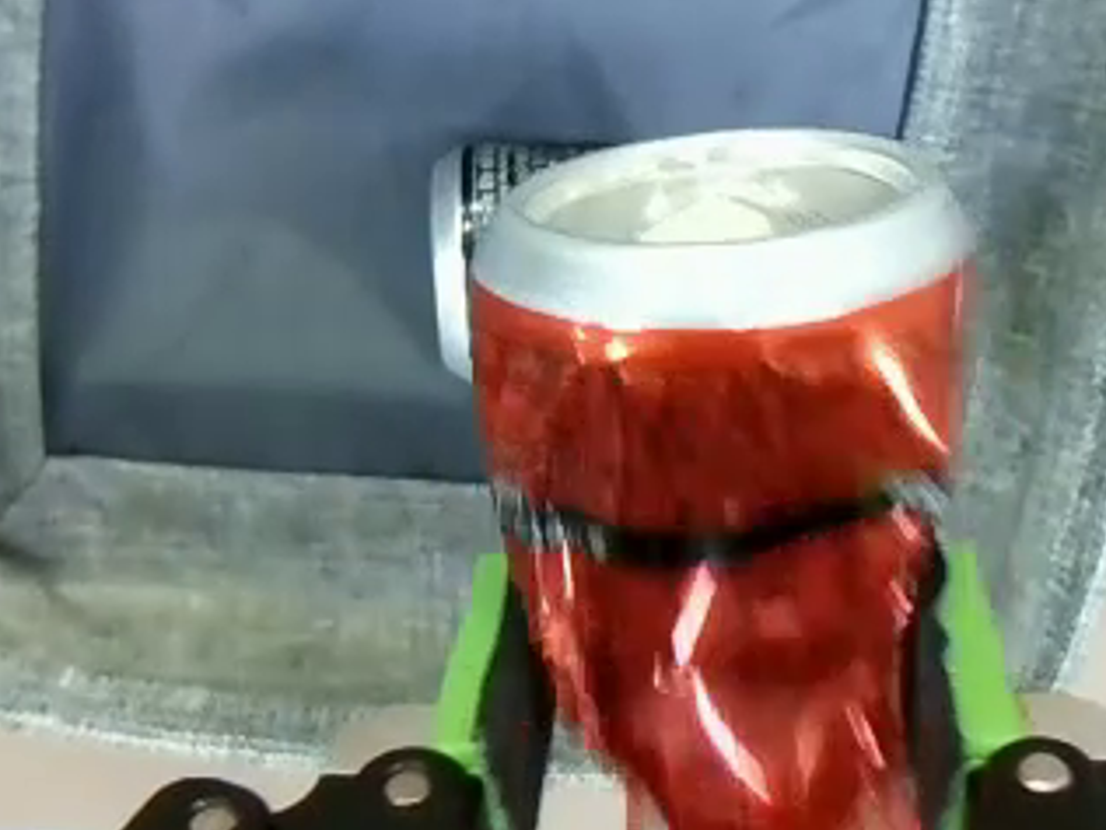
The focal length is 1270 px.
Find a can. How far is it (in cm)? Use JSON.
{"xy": [719, 450], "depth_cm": 11.6}
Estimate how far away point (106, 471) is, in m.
0.306
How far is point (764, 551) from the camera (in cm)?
11.9
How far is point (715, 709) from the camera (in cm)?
12.3
